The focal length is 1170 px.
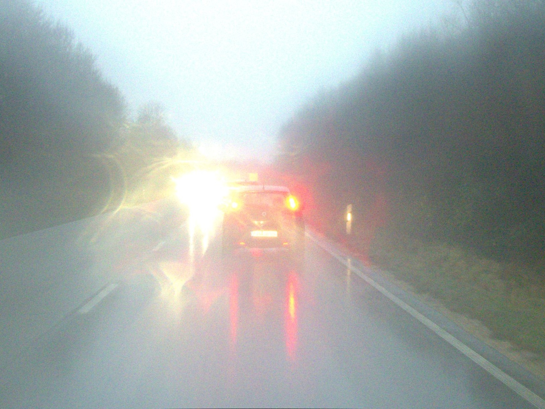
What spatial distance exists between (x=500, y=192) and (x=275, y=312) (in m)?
12.4

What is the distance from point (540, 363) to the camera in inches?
404

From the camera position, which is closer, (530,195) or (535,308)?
(535,308)

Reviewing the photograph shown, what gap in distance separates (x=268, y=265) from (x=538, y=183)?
32.8ft

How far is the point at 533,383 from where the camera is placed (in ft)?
29.7

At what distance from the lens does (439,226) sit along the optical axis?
3817cm

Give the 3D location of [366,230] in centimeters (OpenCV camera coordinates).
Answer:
(250, 69, 3124)

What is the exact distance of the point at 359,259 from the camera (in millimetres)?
31342

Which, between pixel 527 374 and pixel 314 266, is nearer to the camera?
pixel 527 374

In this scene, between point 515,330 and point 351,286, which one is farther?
point 351,286

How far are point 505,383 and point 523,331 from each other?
9.40 ft

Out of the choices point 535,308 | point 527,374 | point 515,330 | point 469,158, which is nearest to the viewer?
point 527,374

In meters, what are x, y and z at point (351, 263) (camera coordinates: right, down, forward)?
(2.11, 1.56, 31.30)

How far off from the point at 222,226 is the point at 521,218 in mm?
8329

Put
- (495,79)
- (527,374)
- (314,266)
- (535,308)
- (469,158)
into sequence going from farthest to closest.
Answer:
(495,79) > (469,158) > (314,266) > (535,308) > (527,374)

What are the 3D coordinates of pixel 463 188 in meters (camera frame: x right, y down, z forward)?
(5.92, -0.48, 36.25)

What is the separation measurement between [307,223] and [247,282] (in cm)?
162

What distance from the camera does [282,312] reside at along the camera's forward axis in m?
22.3

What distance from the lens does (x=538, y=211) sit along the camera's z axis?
29.0 meters

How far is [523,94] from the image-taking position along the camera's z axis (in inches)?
1218

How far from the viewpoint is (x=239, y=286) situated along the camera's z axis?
22425 millimetres

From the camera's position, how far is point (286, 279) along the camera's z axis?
73.4 feet

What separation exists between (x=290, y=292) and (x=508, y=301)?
334 inches
